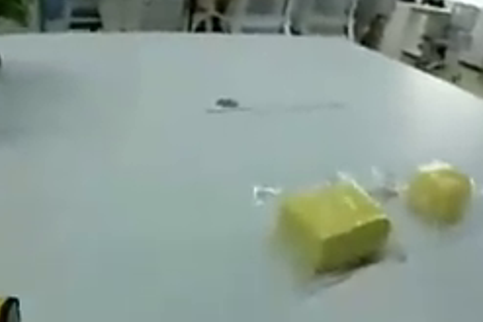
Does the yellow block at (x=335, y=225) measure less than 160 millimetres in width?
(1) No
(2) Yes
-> (2) Yes
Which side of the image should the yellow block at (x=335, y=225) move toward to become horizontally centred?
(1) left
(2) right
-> (1) left
